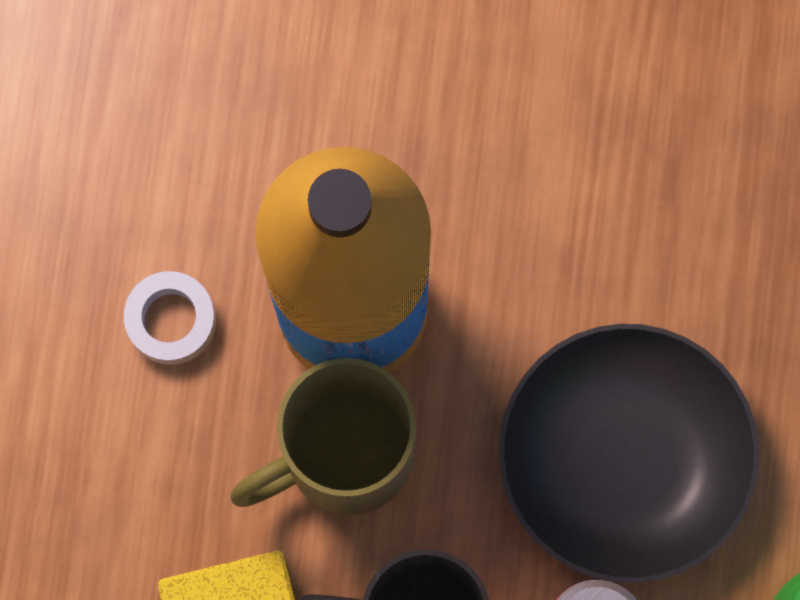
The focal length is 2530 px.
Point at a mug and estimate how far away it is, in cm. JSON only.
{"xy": [339, 440], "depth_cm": 148.1}
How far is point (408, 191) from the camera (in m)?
1.26
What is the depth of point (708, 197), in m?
1.51
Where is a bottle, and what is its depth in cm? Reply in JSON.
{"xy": [346, 257], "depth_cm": 122.3}
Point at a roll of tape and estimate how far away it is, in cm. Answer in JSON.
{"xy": [155, 291], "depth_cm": 148.1}
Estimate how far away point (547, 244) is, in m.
1.50
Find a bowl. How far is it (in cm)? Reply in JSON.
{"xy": [629, 453], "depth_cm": 148.0}
